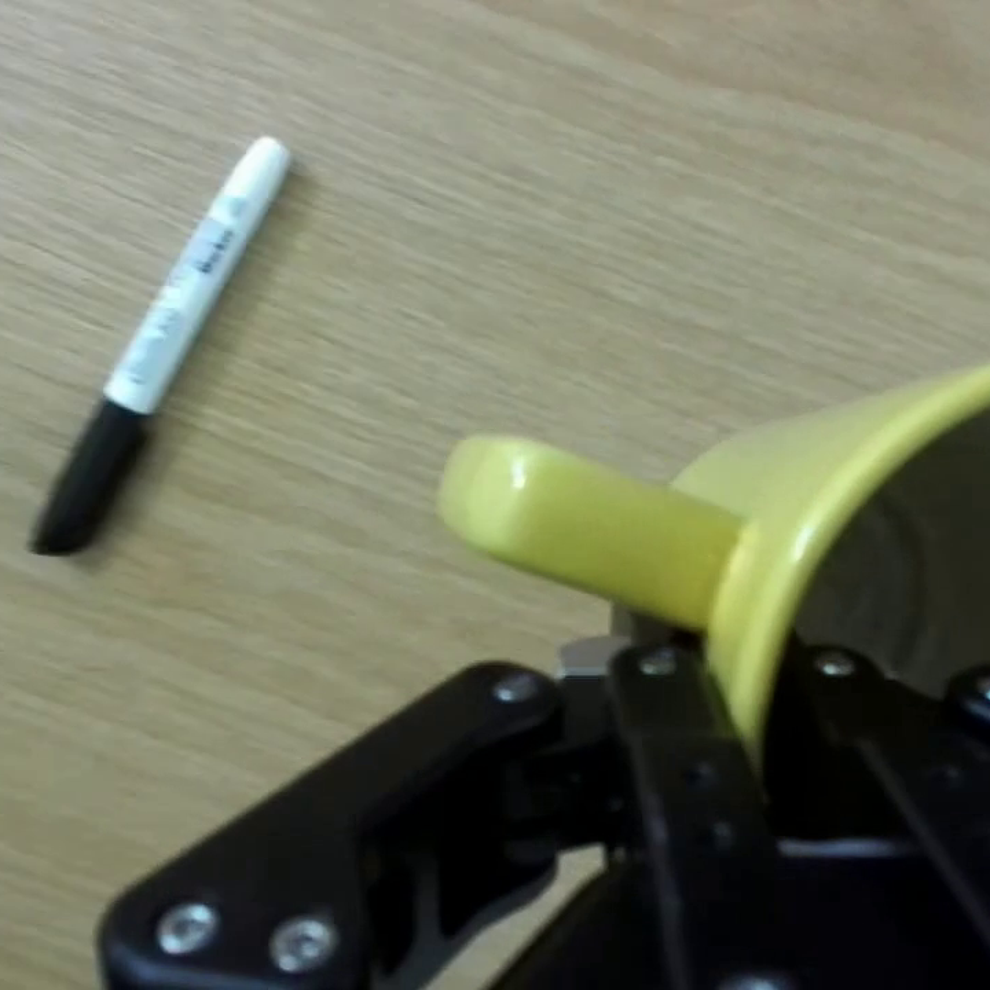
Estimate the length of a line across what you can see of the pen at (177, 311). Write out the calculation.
Physical size ≈ 13.5 cm
Opposite edges: (51, 554), (269, 137)
Apparent size = √((269 - 51)² + (554 - 137)²) = 471 px
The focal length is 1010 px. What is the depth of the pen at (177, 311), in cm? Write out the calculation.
Depth = focal length · physical size / apparent size = 1010 · 13.5 / 471 = 28.9 cm
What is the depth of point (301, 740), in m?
0.316
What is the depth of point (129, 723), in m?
0.313
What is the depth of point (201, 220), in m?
0.282
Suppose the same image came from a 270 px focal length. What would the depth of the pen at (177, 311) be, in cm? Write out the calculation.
Depth = focal length · physical size / apparent size = 270 · 13.5 / 471 = 7.7 cm
